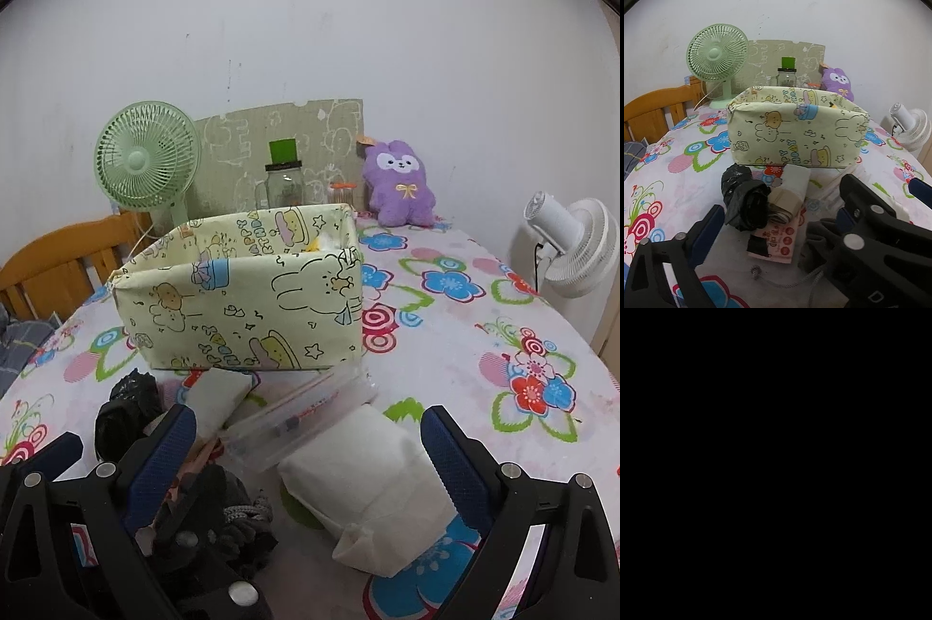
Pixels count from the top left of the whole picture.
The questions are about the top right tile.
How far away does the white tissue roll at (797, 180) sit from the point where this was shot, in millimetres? 171 mm
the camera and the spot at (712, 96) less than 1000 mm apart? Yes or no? yes
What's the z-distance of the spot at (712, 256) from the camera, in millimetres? 106 mm
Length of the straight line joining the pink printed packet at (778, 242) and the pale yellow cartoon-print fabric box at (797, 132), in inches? 5.1 in
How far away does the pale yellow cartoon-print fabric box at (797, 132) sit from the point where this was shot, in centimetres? 18.5 cm
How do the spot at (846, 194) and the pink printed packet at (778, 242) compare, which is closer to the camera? the spot at (846, 194)
